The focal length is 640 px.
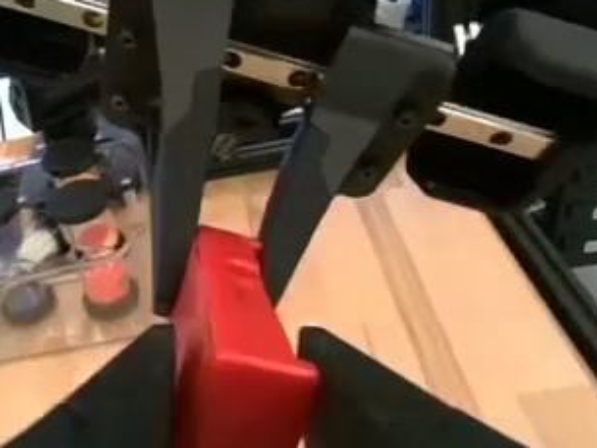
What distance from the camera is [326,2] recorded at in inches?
6.92

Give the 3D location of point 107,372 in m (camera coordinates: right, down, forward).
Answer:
(-0.025, 0.019, 0.080)

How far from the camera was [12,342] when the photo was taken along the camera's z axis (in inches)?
18.31

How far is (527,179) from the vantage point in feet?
0.690

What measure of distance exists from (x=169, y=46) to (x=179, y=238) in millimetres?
47

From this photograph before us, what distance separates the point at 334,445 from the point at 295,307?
1.295ft

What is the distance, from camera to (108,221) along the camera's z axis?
18.08 inches

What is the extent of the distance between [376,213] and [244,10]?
401 millimetres

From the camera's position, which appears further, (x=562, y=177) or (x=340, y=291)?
(x=340, y=291)

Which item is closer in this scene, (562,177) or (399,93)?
(399,93)

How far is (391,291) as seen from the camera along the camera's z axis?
0.488 metres

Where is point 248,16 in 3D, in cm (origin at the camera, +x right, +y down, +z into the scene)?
(-1.4, -5.7, 17.7)

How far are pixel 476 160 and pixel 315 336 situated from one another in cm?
13.7

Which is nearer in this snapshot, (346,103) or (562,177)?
(346,103)

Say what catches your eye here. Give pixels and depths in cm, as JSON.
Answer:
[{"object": "red bar", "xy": [226, 382], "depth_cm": 9.0}]

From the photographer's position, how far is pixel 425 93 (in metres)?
0.169

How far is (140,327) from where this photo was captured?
472 millimetres

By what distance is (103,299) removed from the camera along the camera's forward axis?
0.479 meters
